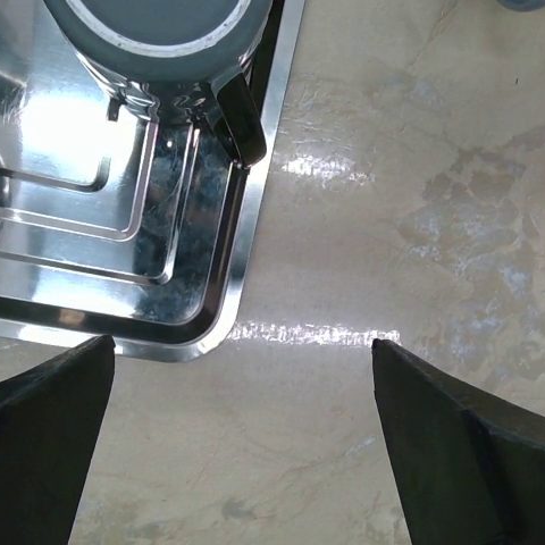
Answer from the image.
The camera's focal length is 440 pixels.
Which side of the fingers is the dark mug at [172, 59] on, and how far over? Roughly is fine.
Left by 1 in
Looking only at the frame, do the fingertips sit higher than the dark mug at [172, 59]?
No
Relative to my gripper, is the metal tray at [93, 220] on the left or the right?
Left
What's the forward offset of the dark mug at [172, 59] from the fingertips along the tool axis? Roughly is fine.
3 in
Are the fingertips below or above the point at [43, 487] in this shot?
Above
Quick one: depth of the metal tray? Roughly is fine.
10 in
